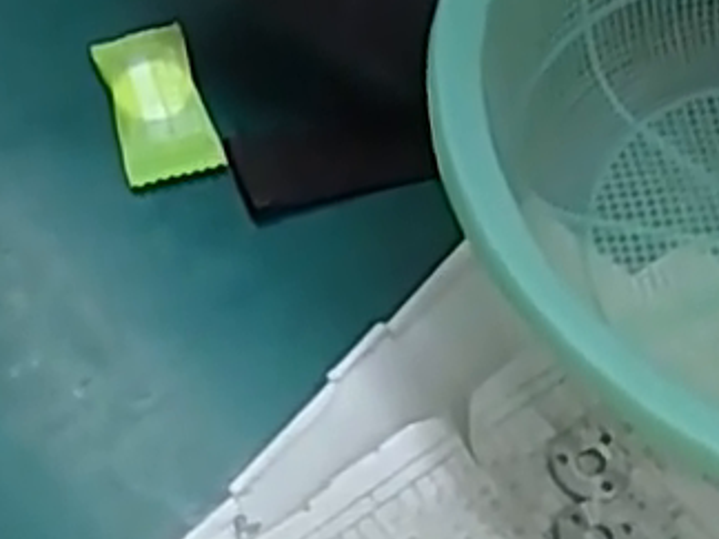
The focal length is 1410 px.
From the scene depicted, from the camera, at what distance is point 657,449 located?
30.6 centimetres

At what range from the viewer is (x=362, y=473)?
0.296 metres

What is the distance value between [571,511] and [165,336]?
9.7cm

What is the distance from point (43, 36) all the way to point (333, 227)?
0.094 m

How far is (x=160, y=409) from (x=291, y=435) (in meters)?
0.030

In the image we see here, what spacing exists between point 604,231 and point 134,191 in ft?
0.369

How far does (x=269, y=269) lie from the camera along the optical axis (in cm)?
32.6

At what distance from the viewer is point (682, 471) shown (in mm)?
303

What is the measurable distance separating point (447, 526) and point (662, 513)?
0.046 m

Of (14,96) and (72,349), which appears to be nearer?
(72,349)

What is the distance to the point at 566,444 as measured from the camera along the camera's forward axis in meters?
0.305

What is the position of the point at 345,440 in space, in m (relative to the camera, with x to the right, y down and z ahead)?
(-0.003, 0.036, 0.300)

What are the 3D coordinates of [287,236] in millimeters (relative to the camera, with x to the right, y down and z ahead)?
(-17, -8, 333)

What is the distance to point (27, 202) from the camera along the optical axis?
0.341 meters

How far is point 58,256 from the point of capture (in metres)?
0.332

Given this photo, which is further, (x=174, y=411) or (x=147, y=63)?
(x=147, y=63)

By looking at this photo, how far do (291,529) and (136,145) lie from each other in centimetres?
10.5

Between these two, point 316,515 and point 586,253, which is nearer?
point 316,515

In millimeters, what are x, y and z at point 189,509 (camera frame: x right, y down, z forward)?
(-35, 50, 291)

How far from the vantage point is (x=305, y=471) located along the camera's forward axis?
0.969 feet

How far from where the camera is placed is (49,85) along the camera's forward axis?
35.7cm
